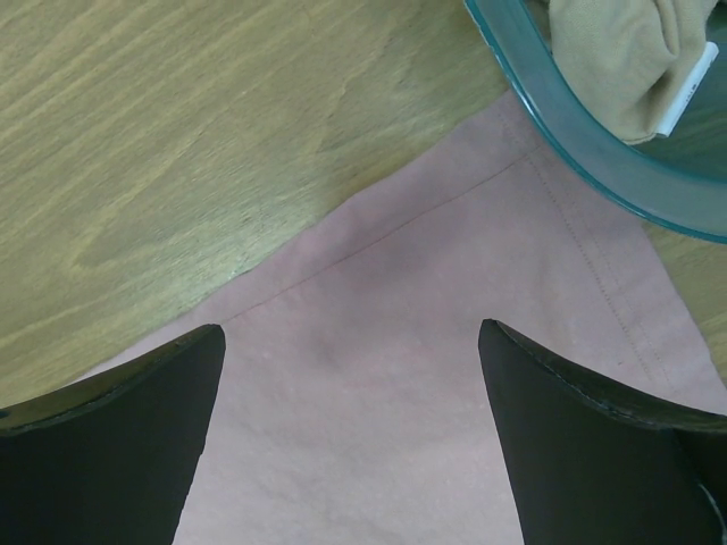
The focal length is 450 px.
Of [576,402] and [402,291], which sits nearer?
[576,402]

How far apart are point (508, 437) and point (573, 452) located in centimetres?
4.0

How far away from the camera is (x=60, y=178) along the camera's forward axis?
0.681 feet

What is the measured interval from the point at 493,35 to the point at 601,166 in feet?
0.14

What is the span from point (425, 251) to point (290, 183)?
2.61 inches

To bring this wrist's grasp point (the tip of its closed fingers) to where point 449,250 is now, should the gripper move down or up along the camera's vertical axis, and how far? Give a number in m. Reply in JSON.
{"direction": "up", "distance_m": 0.030}

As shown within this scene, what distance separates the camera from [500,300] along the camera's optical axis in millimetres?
198

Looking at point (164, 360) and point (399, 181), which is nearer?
point (164, 360)

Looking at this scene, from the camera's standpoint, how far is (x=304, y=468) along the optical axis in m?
0.23

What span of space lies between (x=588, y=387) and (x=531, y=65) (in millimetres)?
76

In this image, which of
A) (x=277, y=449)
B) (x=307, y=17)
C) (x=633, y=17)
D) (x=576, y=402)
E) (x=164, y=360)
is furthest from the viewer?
(x=277, y=449)

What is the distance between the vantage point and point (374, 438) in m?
0.22

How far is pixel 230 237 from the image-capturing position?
0.673ft

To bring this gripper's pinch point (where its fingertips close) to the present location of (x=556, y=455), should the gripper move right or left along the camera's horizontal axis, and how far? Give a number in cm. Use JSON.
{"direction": "right", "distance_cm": 4.4}

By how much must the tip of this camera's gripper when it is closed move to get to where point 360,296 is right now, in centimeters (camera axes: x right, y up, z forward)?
(0.3, 1.0, 5.5)

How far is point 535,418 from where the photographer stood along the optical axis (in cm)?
10.2

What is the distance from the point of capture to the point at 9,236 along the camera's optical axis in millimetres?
217

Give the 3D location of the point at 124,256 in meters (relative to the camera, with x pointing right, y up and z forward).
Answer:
(-0.115, 0.009, 0.212)

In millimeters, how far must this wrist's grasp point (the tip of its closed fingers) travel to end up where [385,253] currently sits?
59

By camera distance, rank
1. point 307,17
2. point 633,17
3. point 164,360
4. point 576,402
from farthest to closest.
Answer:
1. point 307,17
2. point 633,17
3. point 164,360
4. point 576,402

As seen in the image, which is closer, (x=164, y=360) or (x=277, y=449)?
(x=164, y=360)

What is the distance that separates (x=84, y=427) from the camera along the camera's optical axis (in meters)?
0.08

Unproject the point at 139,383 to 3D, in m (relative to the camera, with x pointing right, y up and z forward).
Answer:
(-0.048, -0.023, 0.095)

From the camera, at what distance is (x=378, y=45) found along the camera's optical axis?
18.1 centimetres

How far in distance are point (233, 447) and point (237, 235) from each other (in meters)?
0.11

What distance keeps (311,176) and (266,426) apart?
0.12 metres

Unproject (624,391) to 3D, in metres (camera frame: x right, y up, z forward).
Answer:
(0.050, -0.022, 0.087)
